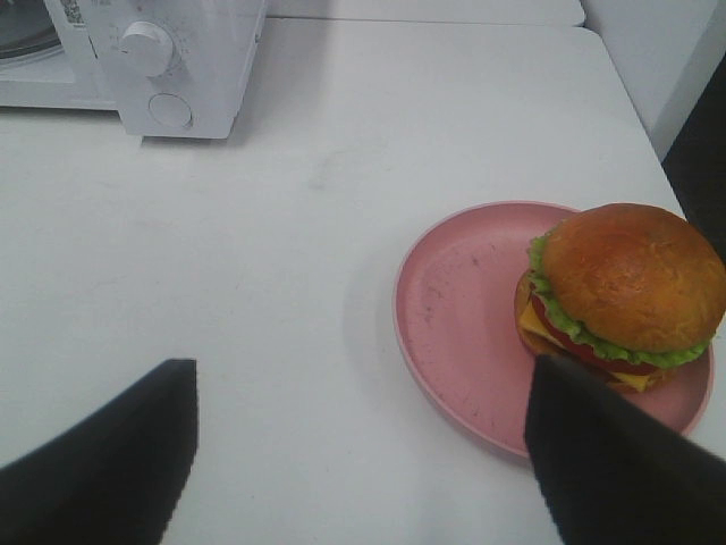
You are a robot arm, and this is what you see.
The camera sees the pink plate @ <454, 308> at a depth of 16 in.
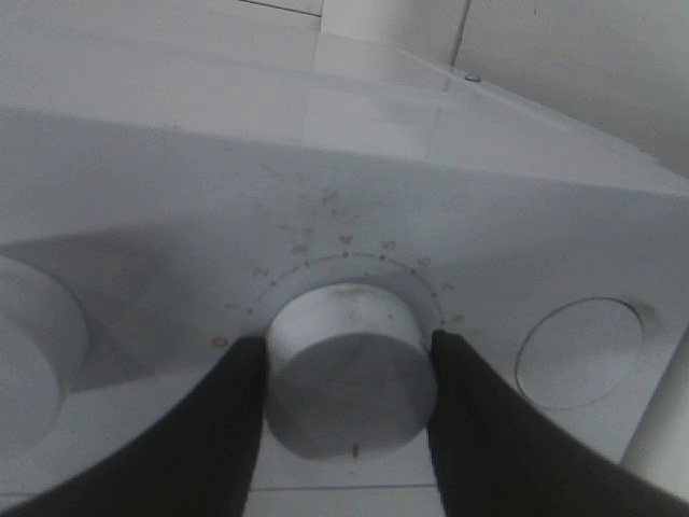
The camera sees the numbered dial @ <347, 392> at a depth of 4 in.
